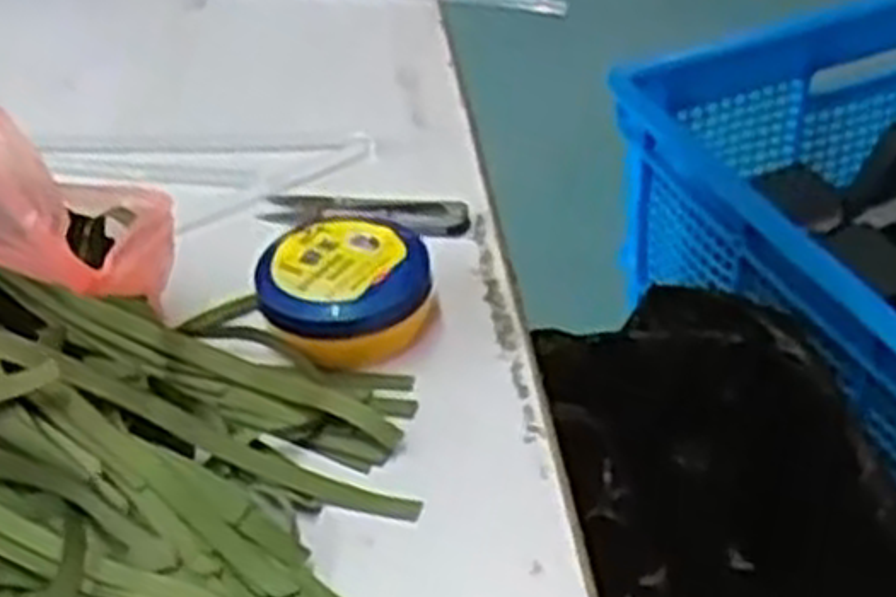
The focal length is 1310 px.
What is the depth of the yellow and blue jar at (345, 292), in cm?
55.2
